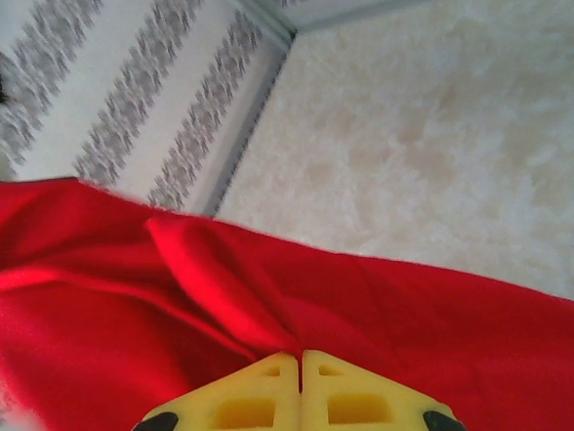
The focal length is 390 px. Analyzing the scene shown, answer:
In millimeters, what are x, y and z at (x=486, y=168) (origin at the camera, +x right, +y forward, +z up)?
(203, 385, 47)

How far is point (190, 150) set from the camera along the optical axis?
0.751 meters

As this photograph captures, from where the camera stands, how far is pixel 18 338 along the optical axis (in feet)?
0.335

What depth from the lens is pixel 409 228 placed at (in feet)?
1.388

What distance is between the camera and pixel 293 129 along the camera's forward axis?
0.651m

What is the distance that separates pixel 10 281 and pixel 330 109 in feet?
1.793

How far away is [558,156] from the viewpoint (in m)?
0.340

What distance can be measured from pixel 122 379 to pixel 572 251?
1.130 ft

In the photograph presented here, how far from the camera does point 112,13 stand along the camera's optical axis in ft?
2.055

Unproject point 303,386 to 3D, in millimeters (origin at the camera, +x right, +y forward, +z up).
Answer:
(3, 72, -33)

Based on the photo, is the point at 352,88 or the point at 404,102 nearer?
the point at 404,102

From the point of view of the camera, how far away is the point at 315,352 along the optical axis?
0.283ft

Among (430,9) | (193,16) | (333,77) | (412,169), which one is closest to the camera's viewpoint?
(412,169)

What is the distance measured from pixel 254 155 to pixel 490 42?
1.348 feet

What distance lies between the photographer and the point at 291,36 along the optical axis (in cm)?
80.5

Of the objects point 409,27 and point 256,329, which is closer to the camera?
point 256,329

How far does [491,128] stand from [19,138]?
0.643 m

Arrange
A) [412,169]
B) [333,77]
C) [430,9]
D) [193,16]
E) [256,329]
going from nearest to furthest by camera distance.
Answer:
1. [256,329]
2. [412,169]
3. [430,9]
4. [333,77]
5. [193,16]

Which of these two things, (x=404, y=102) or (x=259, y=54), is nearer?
(x=404, y=102)

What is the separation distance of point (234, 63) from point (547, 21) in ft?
1.773

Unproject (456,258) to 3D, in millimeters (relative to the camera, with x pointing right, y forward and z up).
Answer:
(167, 373, -42)

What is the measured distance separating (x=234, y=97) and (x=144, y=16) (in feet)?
0.689

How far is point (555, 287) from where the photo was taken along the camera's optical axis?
0.304m
